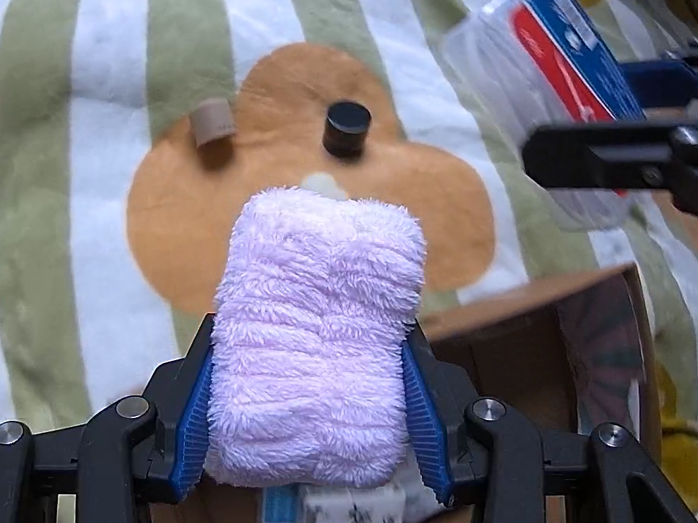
Question: how wide would u say the pink cloth at (320, 287) is
In centimetres, please. Digits only.
Answer: 4.7

Question: Estimate the camera's range to the pink cloth at (320, 287). In centimetres, please. Digits only.
Answer: 10.8

